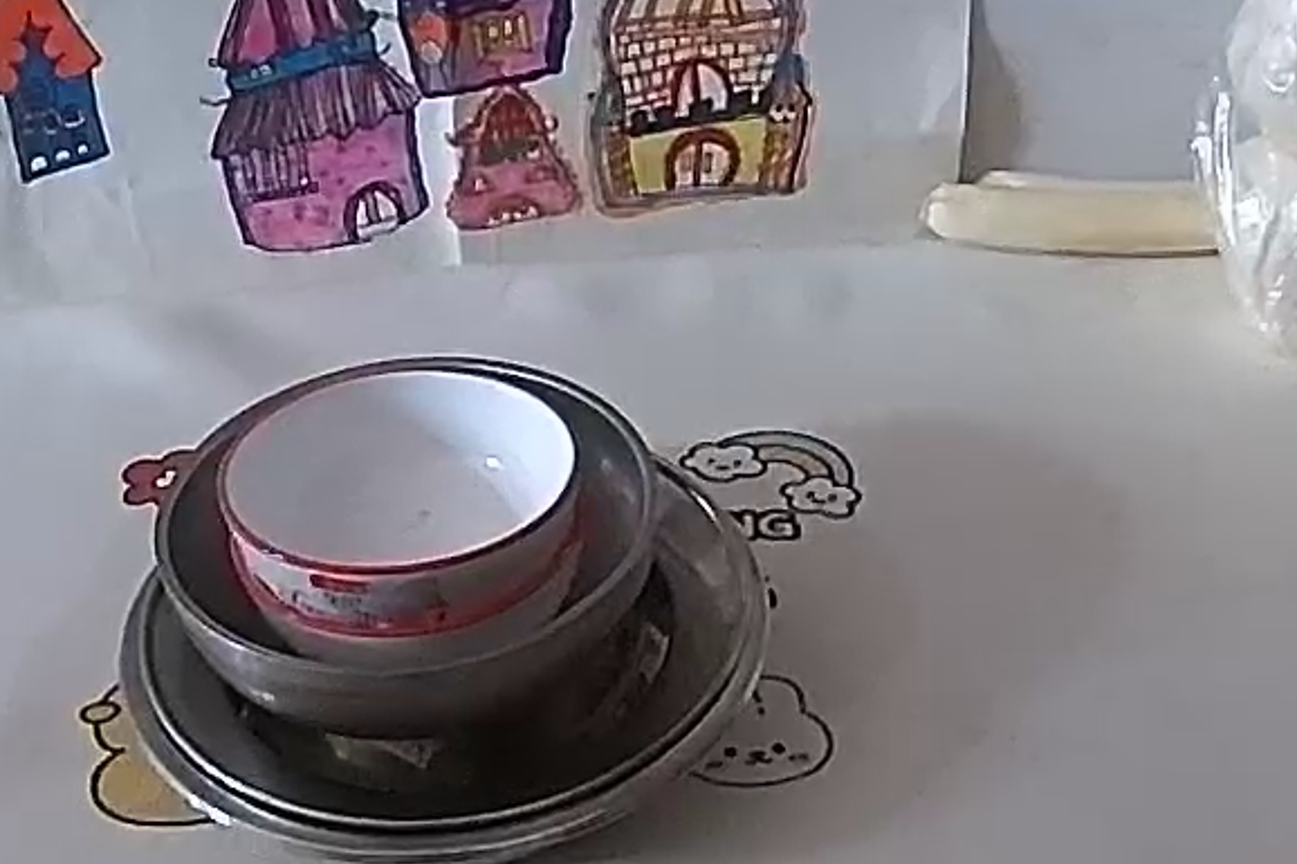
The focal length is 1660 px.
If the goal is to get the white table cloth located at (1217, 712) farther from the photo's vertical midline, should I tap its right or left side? Left
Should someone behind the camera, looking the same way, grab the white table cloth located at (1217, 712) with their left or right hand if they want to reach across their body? Left
